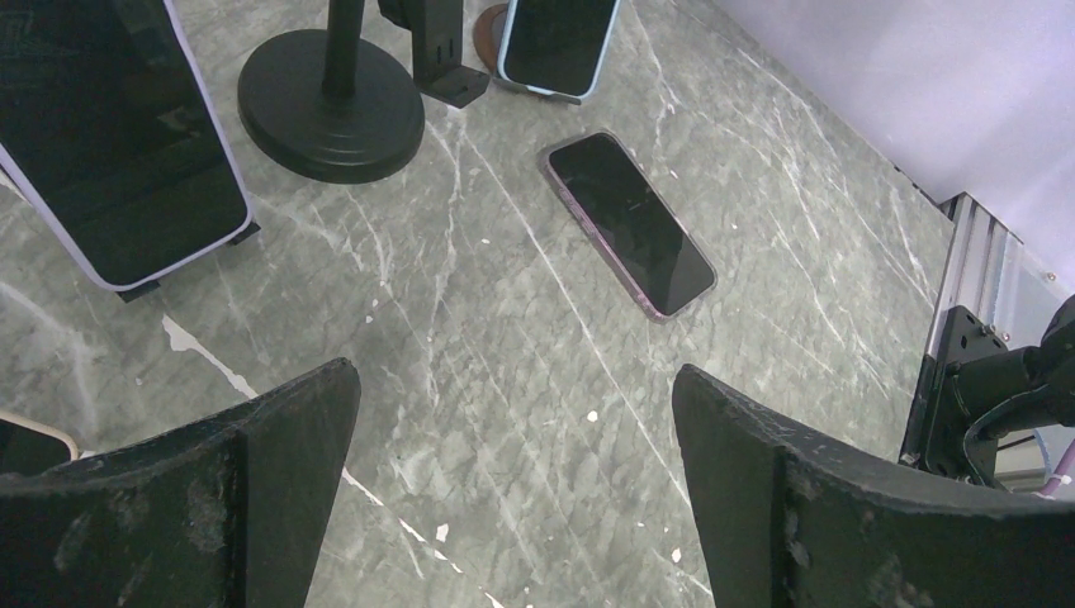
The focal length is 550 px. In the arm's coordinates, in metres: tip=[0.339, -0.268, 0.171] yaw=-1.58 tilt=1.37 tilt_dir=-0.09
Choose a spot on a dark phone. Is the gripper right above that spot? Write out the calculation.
Dark phone: at (630, 223)
Where the gripper would land: (412, 470)
Error right in the image ~ 0.136 m
Error up in the image ~ 0.183 m
Image right, in the arm's axes = (cos(yaw), sin(yaw)) = (cos(-1.58), sin(-1.58)) = (-0.009, -1.000)
Image up, in the arm's axes = (-sin(yaw), cos(yaw)) = (1.000, -0.009)
Move = error right * image right + error up * image up = 0.136 * (-0.009, -1.000) + 0.183 * (1.000, -0.009) = (0.182, -0.138) m
New position = tip + move = (0.339, -0.268) + (0.182, -0.138) = (0.521, -0.406) m
Length of the move = sqrt(0.182**2 + (-0.138)**2) = 0.228 m
Lined up (within 0.02 m)? 0.228 >= 0.02, so no
